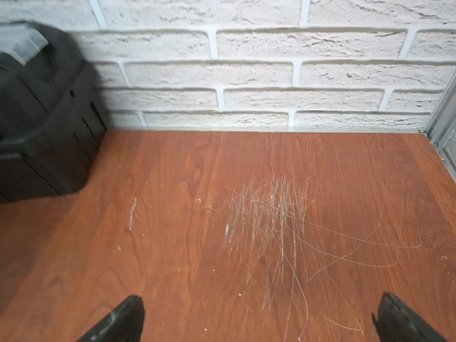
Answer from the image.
The lateral correction needed for the black toolbox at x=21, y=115 is to the left.
By my estimate, the black toolbox is 27.3 cm from the camera.
